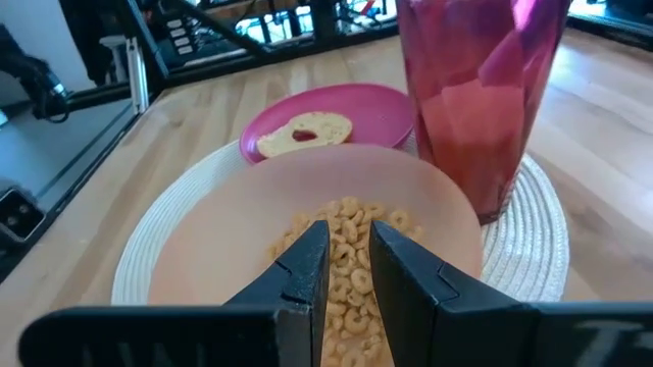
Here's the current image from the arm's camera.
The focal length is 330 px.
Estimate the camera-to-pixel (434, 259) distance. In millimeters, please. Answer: 77 mm
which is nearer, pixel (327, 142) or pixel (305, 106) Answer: Pixel (327, 142)
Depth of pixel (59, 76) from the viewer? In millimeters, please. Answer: 750 mm
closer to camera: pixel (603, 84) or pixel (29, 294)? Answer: Pixel (29, 294)
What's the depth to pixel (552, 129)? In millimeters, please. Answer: 321 mm
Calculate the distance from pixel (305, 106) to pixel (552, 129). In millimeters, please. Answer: 272 mm
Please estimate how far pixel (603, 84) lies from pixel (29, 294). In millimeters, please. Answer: 607 mm
